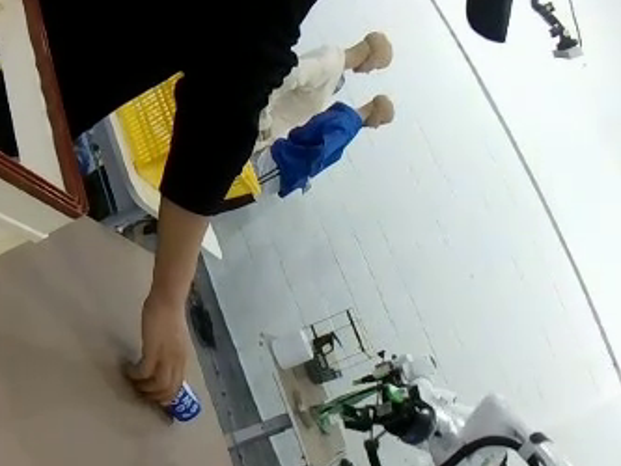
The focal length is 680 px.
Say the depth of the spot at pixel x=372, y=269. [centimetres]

397.8 centimetres.

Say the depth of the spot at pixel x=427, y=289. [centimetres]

388.5 centimetres.

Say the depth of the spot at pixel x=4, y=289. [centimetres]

72.5 centimetres.

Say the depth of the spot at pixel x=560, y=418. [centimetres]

357.5 centimetres.

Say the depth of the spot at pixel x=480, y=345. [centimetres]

376.1 centimetres.

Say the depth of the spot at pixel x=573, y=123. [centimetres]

386.7 centimetres.

